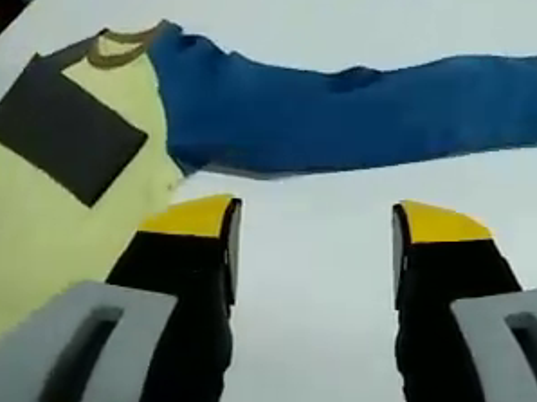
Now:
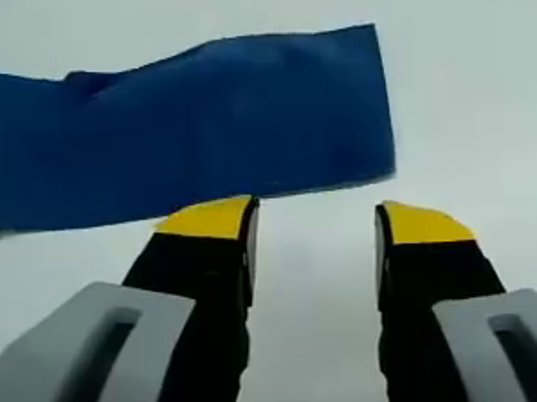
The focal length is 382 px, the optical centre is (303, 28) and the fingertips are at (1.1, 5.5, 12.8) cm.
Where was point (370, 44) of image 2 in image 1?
out of view
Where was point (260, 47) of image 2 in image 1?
[487, 65]
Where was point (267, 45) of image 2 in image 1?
[490, 64]
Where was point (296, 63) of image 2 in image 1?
[508, 78]
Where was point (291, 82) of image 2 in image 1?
[504, 93]
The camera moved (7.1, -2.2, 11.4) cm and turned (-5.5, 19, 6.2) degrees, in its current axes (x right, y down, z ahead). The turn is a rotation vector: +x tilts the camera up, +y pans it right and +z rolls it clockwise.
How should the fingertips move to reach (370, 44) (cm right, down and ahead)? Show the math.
In image 1: out of view, so can't triangulate
Depth ≈ 20.4 cm
Right of the camera = (x − centre x) × depth / focal length = (370 − 303) × 20.4 / 382 = 3.6 cm
Down from the camera = (y − centre y) × depth / focal length = (44 − 28) × 20.4 / 382 = 0.9 cm
Offset = (right, down, depth) − fingertips = (3.6, 0.9, 20.4) − (1.1, 5.5, 12.8) = (2.5, -4.6, 7.6) cm
Would the fingertips close on that exact spot? no
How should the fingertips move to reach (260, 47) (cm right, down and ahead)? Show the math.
In image 1: (487, 65)
Lens distortion: too large to triangulate
Depth ≈ 20.5 cm
Right of the camera = (x − centre x) × depth / focal length = (260 − 303) × 20.5 / 382 = -2.3 cm
Down from the camera = (y − centre y) × depth / focal length = (47 − 28) × 20.5 / 382 = 1.0 cm
Offset = (right, down, depth) − fingertips = (-2.3, 1.0, 20.5) − (1.1, 5.5, 12.8) = (-3.4, -4.5, 7.7) cm
Would the fingertips close on that exact spot? no
